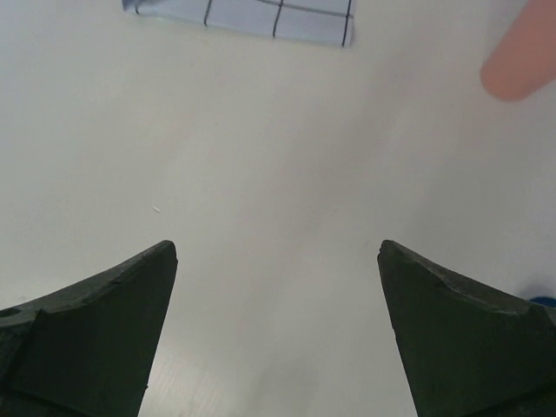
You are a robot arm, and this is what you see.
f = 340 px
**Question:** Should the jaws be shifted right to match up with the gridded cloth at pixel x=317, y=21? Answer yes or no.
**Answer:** Yes.

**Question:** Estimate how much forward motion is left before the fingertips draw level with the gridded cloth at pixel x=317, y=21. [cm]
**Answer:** Approx. 35.4 centimeters.

